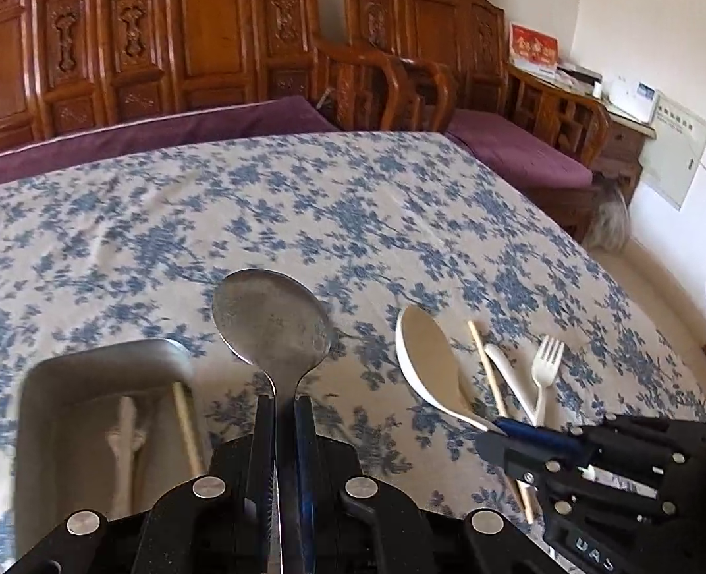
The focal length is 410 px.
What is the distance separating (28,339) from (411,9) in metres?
1.50

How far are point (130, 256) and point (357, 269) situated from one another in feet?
0.79

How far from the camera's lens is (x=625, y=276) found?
1.48 meters

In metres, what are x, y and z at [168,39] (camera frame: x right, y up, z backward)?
(-0.525, 0.770, -0.976)

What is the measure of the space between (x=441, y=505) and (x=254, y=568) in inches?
8.39

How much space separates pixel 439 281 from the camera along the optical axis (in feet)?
1.37

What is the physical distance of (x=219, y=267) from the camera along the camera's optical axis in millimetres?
381

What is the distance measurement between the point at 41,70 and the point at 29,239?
3.071 ft

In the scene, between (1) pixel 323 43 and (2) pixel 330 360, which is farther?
(1) pixel 323 43

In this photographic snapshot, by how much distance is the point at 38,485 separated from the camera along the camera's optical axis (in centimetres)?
16.9

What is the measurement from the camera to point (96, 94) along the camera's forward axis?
3.134 ft

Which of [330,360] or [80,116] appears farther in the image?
[80,116]

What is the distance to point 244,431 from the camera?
0.851 ft

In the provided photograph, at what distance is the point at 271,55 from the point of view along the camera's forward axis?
112.6 cm

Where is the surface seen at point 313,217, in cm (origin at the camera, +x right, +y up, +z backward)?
(-4.6, 8.3, -47.6)

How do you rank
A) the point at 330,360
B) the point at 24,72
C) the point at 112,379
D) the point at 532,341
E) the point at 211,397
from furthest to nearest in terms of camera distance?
the point at 24,72
the point at 532,341
the point at 330,360
the point at 211,397
the point at 112,379

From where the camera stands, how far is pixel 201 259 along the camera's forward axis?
38.9 cm

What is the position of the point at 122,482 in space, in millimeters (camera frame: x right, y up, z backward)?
(-141, -124, -202)

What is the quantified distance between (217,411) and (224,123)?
942mm

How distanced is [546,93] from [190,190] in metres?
1.35

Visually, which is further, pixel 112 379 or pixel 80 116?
pixel 80 116

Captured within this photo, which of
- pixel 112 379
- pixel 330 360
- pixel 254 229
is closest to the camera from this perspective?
pixel 112 379

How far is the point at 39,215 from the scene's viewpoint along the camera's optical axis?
424 millimetres
